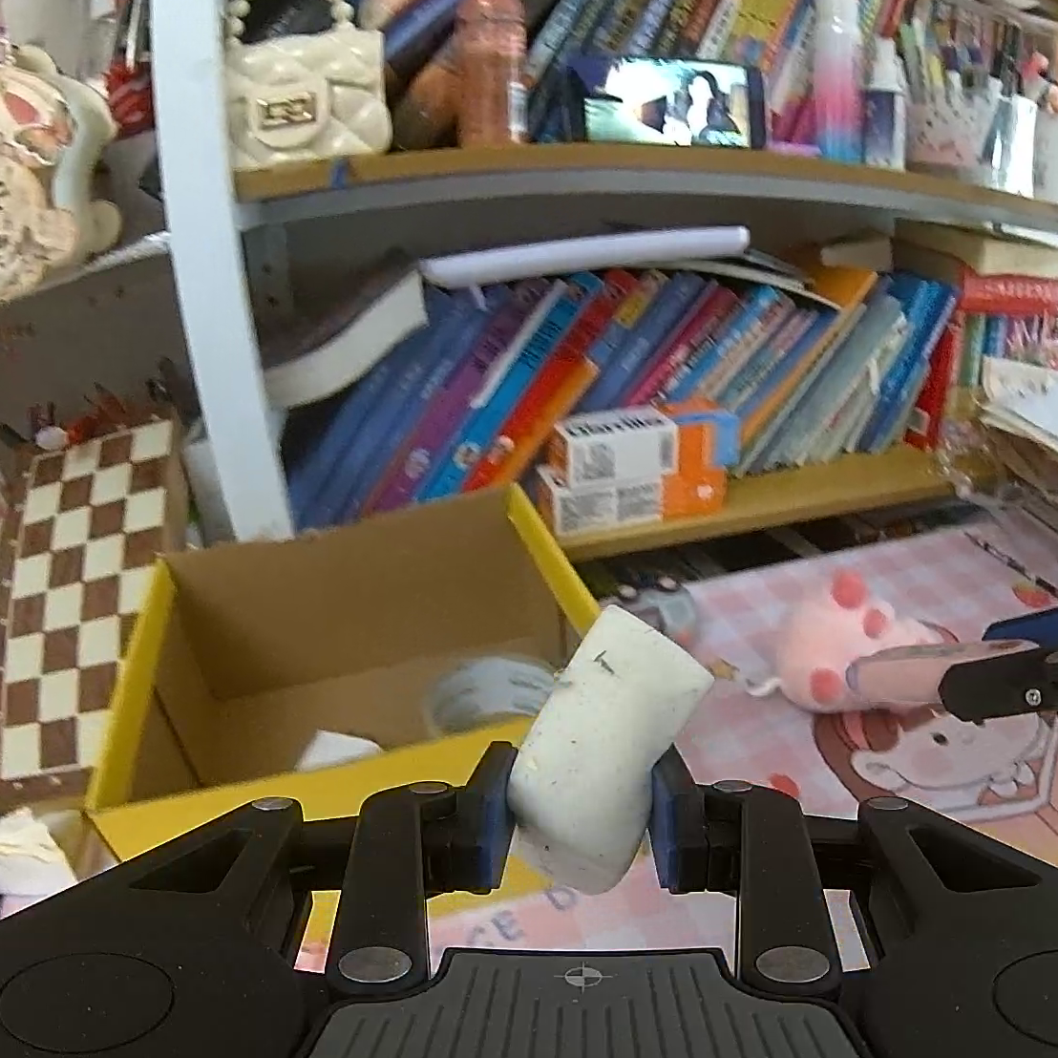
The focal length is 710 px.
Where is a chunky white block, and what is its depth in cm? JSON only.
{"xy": [609, 747], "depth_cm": 13.3}
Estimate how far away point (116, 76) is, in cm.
32.6
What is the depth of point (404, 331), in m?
0.45
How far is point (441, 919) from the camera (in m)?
0.32
